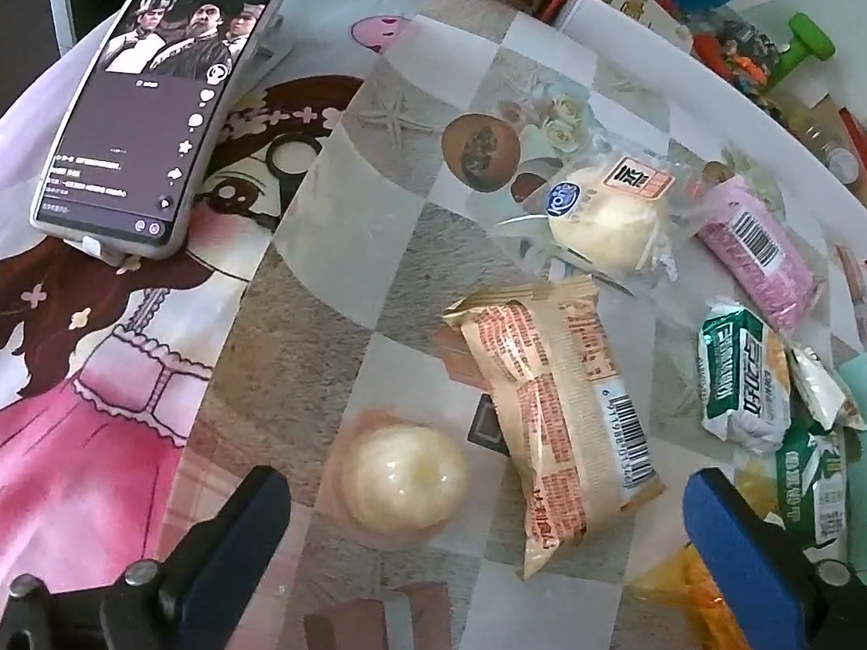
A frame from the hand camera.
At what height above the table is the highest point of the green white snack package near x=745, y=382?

0.027 metres.

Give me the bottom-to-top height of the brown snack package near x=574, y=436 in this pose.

0.040 metres.

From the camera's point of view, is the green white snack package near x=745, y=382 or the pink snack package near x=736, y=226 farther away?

The pink snack package.

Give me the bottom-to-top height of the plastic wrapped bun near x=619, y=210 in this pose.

0.047 metres.

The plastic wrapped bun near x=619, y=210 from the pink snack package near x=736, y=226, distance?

0.109 metres.

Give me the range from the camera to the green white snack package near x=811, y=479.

0.205 metres.

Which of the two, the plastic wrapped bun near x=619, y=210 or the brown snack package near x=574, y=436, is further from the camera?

The plastic wrapped bun.

